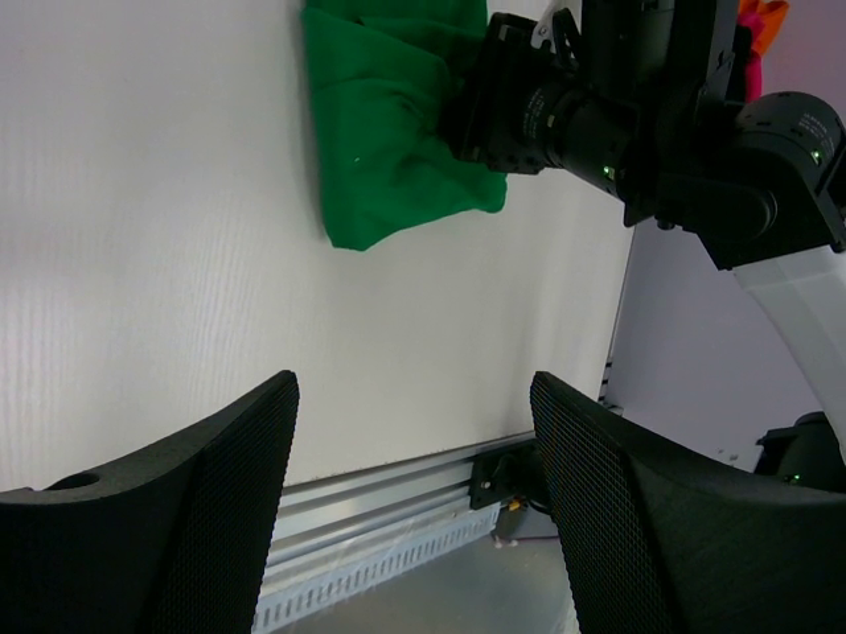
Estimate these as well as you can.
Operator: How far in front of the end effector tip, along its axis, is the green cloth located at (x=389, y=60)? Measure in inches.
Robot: approximately 12 in
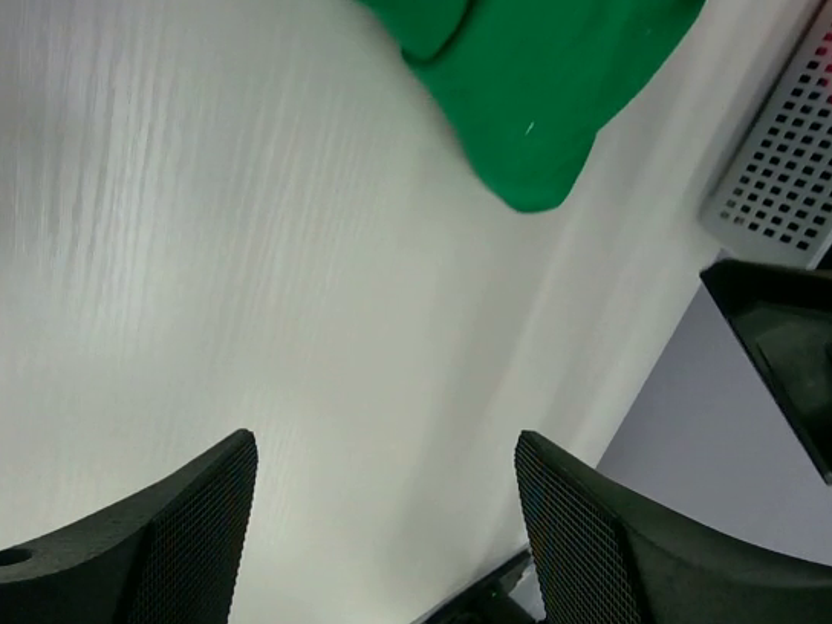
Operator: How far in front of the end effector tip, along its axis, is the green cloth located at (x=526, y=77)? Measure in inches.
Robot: approximately 5 in
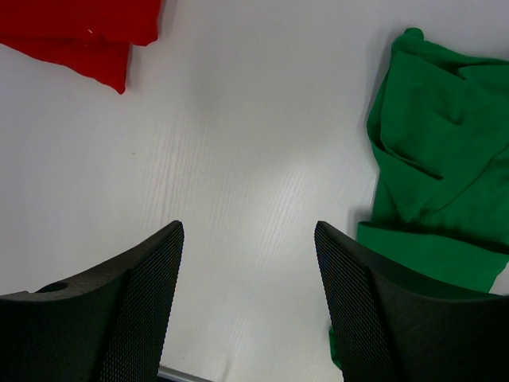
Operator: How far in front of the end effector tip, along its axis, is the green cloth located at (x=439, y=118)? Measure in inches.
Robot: approximately 6 in
